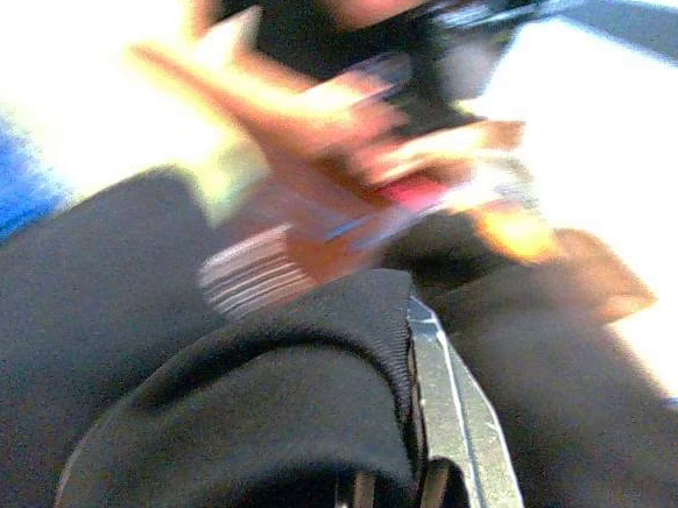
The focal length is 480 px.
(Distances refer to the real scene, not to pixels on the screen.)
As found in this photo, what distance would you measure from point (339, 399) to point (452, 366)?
0.020 meters

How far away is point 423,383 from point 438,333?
14mm

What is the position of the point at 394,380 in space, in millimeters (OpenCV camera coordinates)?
(8, 19, 71)

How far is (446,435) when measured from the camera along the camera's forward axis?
0.065 metres

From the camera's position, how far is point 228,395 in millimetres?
69

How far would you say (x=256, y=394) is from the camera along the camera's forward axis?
67 millimetres

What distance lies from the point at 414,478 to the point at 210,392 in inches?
1.25

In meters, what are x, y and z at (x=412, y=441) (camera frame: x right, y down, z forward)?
(0.011, 0.027, 0.068)

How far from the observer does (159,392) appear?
0.249 ft

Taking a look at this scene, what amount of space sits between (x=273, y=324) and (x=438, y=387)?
2.7 centimetres

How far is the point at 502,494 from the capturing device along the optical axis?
6.0 centimetres

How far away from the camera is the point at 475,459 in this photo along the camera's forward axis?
0.207 feet

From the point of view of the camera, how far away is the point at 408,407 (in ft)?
0.231

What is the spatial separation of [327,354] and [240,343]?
0.55 inches

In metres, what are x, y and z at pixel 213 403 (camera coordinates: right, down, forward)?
(-0.018, 0.022, 0.069)

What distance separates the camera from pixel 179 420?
0.070 metres

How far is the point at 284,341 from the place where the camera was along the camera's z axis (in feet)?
0.243
